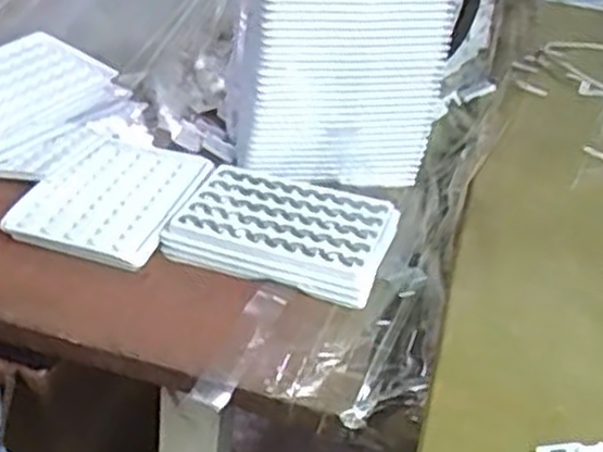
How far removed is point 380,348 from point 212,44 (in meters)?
0.370

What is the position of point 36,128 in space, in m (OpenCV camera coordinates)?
(-0.190, -0.070, 0.601)

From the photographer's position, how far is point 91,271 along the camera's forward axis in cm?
49.3

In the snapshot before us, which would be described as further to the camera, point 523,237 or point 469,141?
point 469,141

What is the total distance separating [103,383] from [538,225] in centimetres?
29.0

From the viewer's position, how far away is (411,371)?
1.468 ft

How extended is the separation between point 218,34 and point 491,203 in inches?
12.23

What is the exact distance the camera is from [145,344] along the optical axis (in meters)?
0.441

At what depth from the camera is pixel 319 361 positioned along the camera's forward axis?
444mm

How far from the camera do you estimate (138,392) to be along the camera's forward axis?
21.43 inches

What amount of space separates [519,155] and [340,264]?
0.158 m

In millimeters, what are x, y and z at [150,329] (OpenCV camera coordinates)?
(-81, 55, 451)

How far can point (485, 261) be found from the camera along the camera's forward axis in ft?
1.520

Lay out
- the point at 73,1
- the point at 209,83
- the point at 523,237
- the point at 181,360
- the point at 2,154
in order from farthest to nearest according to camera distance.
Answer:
1. the point at 73,1
2. the point at 209,83
3. the point at 2,154
4. the point at 523,237
5. the point at 181,360

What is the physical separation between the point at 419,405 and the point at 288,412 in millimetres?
66

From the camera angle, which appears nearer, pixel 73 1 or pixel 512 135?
pixel 512 135

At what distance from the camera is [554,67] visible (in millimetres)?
717

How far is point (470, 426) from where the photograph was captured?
1.168 feet

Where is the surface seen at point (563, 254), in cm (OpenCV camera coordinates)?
(14.3, 1.6, 47.1)

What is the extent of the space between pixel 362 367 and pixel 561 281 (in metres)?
0.114

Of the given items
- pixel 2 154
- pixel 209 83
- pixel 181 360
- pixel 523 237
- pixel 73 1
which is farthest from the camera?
pixel 73 1

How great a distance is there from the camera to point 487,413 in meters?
0.362

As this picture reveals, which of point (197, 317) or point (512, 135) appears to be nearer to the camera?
point (197, 317)
